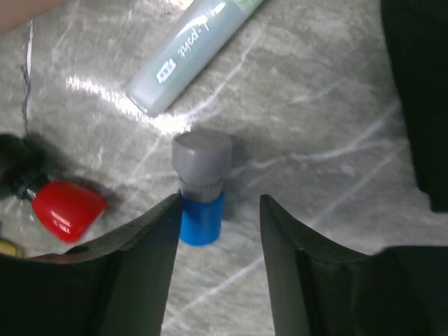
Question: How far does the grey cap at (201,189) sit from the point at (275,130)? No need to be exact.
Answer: Measured point to point, the point at (275,130) and the grey cap at (201,189) are 5 cm apart.

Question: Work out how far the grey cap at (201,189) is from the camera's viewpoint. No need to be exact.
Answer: The grey cap at (201,189) appears at a camera distance of 14 cm.

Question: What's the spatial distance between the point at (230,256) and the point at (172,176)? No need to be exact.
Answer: Going straight from the point at (230,256) to the point at (172,176) covers 7 cm.

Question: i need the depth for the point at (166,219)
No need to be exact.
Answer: The point at (166,219) is at a depth of 11 cm.

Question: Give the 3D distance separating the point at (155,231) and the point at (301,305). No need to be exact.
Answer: The direct distance between the point at (155,231) and the point at (301,305) works out to 6 cm.

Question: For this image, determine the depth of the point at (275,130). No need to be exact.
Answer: The camera is separated from the point at (275,130) by 16 cm.

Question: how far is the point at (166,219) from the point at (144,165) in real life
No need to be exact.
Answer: Straight-line distance, the point at (144,165) to the point at (166,219): 8 cm.

